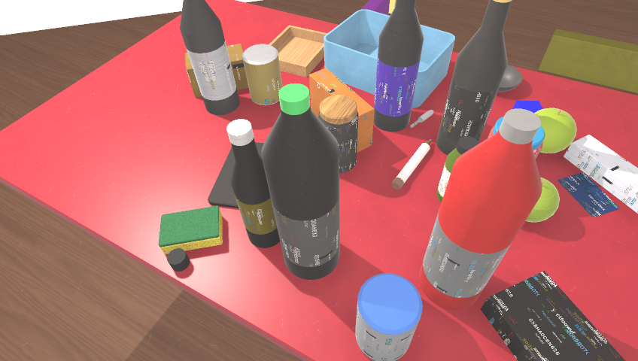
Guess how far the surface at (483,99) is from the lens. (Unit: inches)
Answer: ~25.2in
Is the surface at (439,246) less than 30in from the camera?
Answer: Yes
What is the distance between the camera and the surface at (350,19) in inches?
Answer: ~36.6in
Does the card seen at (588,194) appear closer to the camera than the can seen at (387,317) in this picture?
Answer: No
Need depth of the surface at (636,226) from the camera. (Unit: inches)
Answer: ~24.9in
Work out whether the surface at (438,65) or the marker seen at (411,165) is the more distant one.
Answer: The surface at (438,65)
